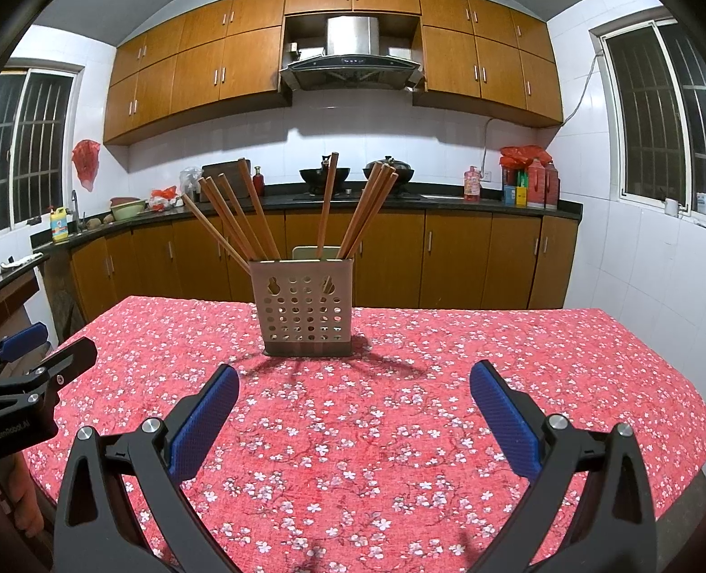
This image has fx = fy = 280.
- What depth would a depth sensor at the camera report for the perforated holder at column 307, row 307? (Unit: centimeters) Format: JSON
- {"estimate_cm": 36}
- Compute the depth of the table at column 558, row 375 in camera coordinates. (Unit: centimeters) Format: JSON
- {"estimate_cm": 31}
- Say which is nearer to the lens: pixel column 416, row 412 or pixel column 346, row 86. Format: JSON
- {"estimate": "pixel column 416, row 412"}
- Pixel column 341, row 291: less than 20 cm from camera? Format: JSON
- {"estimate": false}
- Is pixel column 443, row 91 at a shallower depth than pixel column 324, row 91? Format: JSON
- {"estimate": true}
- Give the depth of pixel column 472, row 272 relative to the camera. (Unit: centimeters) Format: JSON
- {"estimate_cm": 156}
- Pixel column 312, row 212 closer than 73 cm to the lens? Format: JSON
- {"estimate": false}
